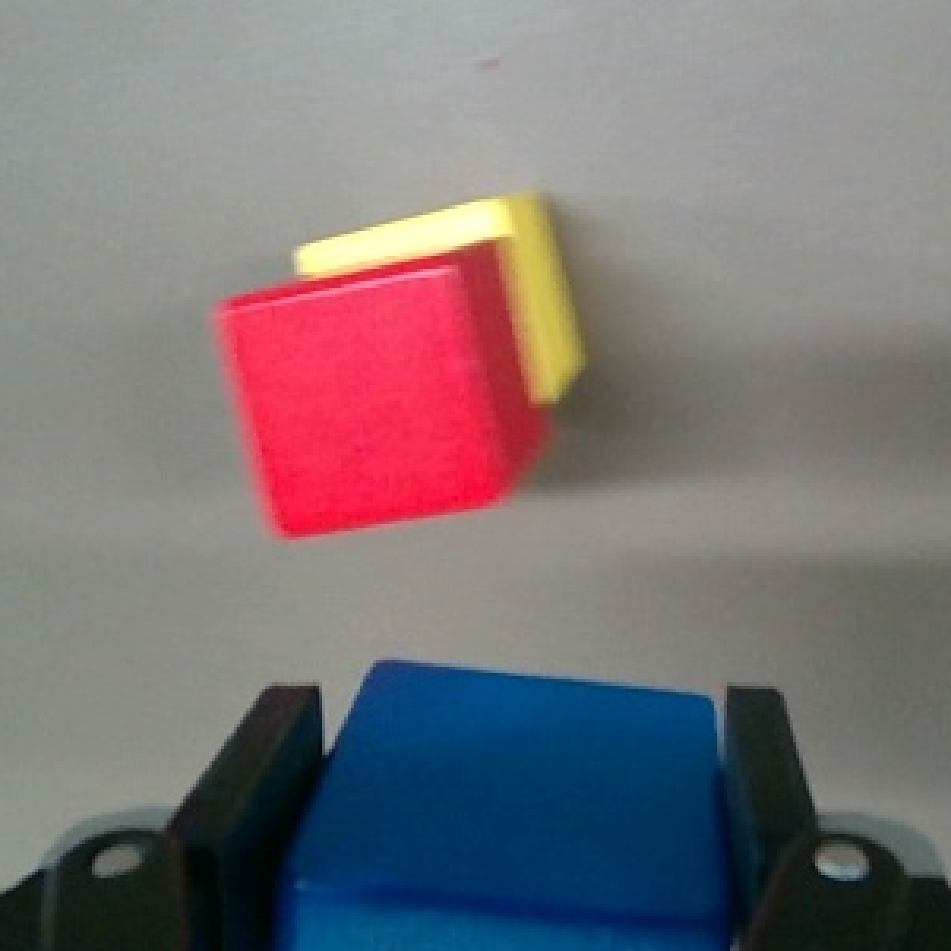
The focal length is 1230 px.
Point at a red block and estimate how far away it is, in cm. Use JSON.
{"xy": [387, 409], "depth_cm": 23.9}
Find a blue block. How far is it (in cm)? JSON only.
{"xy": [507, 873], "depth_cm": 13.0}
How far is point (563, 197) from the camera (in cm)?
33.0
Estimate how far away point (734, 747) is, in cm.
13.8
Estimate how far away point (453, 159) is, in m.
0.332
